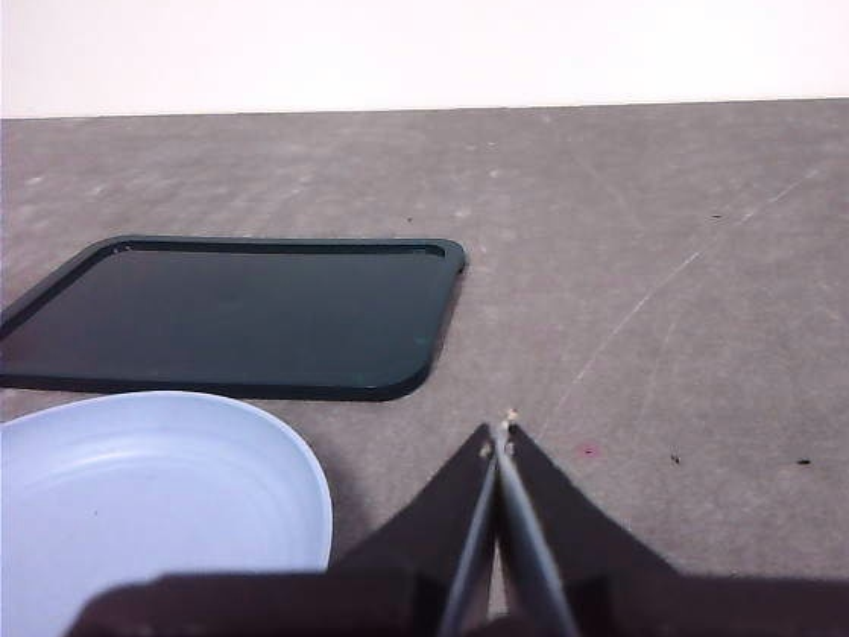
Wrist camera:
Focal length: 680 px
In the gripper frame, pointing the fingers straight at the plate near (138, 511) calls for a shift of 15.0 cm left and 11.0 cm down.
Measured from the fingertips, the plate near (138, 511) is 22.8 cm away.
